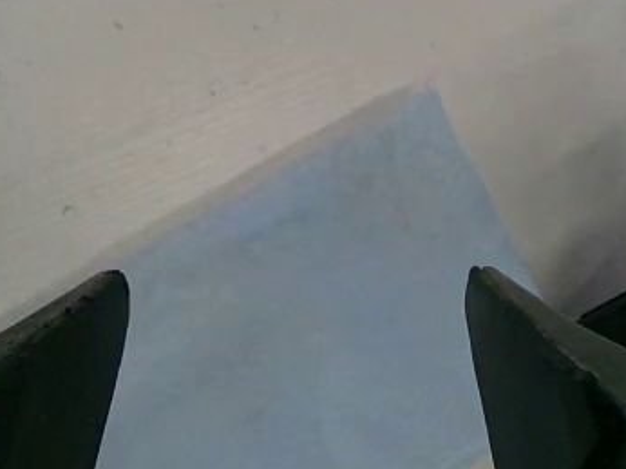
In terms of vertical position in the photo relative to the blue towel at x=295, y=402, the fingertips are further up.
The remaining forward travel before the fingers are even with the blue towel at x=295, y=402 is 5.8 centimeters.
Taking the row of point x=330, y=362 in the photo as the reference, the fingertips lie above it.
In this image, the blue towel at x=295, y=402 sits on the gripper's left.
